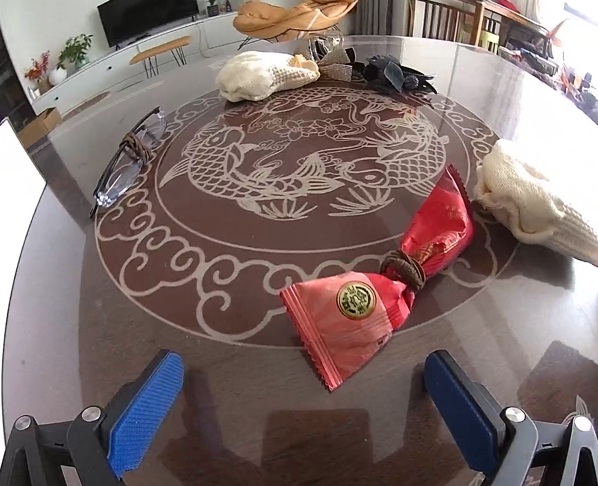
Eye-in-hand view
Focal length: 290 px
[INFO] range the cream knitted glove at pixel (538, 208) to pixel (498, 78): 17.2in
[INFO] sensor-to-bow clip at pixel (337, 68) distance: 11.1in
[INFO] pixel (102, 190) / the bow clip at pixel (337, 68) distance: 10.5in
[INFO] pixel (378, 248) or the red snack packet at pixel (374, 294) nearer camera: the red snack packet at pixel (374, 294)
